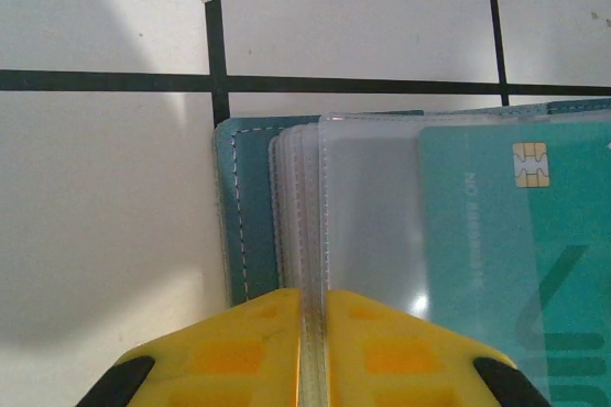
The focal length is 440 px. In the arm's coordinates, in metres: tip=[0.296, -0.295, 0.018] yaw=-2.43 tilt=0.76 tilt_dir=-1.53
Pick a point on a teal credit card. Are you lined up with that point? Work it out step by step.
Teal credit card: pixel (537, 239)
Where the gripper would land if it went straight down: (307, 310)
Gap right in the image ≈ 0.052 m
Gap up in the image ≈ 0.014 m
Image right, in the arm's axes = (cos(yaw), sin(yaw)) = (cos(-2.43), sin(-2.43)) = (-0.757, -0.653)
Image up, in the arm's axes = (-sin(yaw), cos(yaw)) = (0.653, -0.757)
Move = gap right * image right + gap up * image up = 0.052 * (-0.757, -0.653) + 0.014 * (0.653, -0.757) = (-0.030, -0.045) m
New position = tip + move = (0.296, -0.295) + (-0.030, -0.045) = (0.266, -0.340) m
Length of the move = sqrt((-0.030)^2 + (-0.045)^2) = 0.054 m
Lined up (within 0.02 m)? 0.054 >= 0.02, so no
